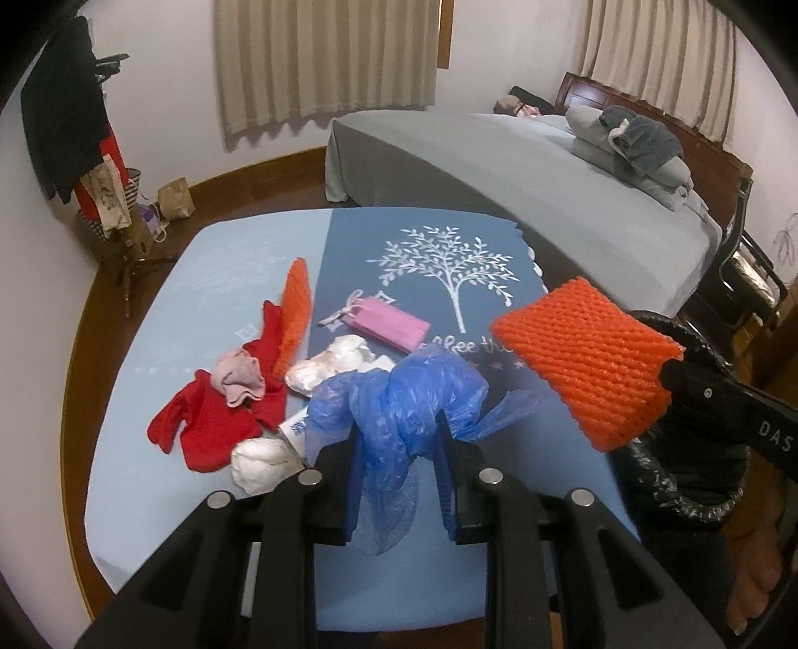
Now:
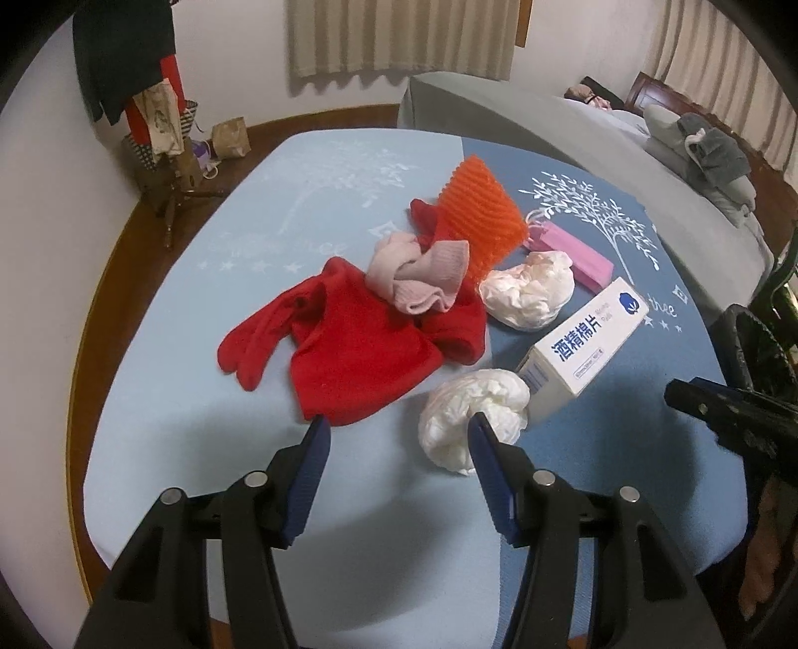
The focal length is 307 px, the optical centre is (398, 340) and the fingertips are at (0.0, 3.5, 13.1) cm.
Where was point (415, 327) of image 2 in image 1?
[247, 409]
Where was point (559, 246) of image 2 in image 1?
[371, 321]
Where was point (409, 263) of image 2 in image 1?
[229, 374]
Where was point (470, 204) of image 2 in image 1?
[290, 307]
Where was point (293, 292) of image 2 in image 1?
[180, 394]
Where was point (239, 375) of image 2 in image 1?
[160, 445]
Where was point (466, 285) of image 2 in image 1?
[268, 381]
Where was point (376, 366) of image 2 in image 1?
[224, 437]
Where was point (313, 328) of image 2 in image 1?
[191, 417]
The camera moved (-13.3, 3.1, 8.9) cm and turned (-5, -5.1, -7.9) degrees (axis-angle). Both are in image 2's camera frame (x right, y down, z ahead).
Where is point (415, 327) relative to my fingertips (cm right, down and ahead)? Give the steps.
In image 1: (247, 409)
Lens distortion: too large to triangulate
Depth by eye ≈ 17.9 cm
Right of the camera = (x - centre x) · depth / focal length = (415 - 398) · 17.9 / 307 = 1.0 cm
Down from the camera = (y - centre y) · depth / focal length = (327 - 340) · 17.9 / 307 = -0.8 cm
Offset = (right, down, depth) - fingertips = (1.0, -0.8, 17.9) - (0.0, 3.5, 13.1) = (1.0, -4.3, 4.8) cm
Between the fingers? no
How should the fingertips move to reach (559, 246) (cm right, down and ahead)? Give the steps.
In image 1: (371, 321)
Lens distortion: too large to triangulate
Depth by eye ≈ 22.6 cm
Right of the camera ≈ 13.7 cm
Down from the camera ≈ -8.0 cm
Offset = (right, down, depth) - fingertips = (13.7, -8.0, 22.6) - (0.0, 3.5, 13.1) = (13.7, -11.5, 9.5) cm
Between the fingers? no
